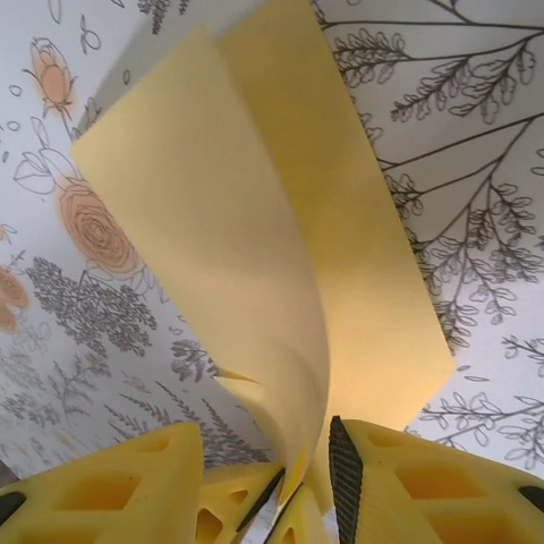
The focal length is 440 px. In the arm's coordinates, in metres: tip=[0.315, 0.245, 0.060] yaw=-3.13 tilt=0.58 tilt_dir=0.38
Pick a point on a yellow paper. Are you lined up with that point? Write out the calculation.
Yellow paper: at (177, 163)
Spot straight below the gripper: (348, 318)
Error right in the picture: about -0.055 m
Error up in the picture: about 0.036 m
Picture right, in the arm's axes = (cos(yaw), sin(yaw)) = (cos(-3.13), sin(-3.13)) = (-1.000, -0.012)
Picture up, in the arm's axes = (-sin(yaw), cos(yaw)) = (0.012, -1.000)
Move = error right * picture right + error up * picture up = -0.055 * (-1.000, -0.012) + 0.036 * (0.012, -1.000) = (0.055, -0.035) m
New position = tip + move = (0.315, 0.245) + (0.055, -0.035) = (0.370, 0.210) m
Distance to move = sqrt(0.055^2 + (-0.035)^2) = 0.065 m
Lined up (within 0.02 m)? 0.065 >= 0.02, so no
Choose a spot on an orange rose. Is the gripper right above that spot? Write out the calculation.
Orange rose: at (99, 238)
Spot straight below the gripper: (348, 318)
Error right in the picture: about -0.103 m
Error up in the picture: about -0.006 m, after correcting for the viewing angle (in raw pixels, the point is above the landing spot)
Picture right, in the arm's axes = (cos(yaw), sin(yaw)) = (cos(-3.13), sin(-3.13)) = (-1.000, -0.012)
Picture up, in the arm's axes = (-sin(yaw), cos(yaw)) = (0.012, -1.000)
Move = error right * picture right + error up * picture up = -0.103 * (-1.000, -0.012) + (-0.006) * (0.012, -1.000) = (0.103, 0.007) m
New position = tip + move = (0.315, 0.245) + (0.103, 0.007) = (0.418, 0.252) m
Distance to move = sqrt(0.103^2 + 0.007^2) = 0.103 m
Lined up (within 0.02 m)? 0.103 >= 0.02, so no
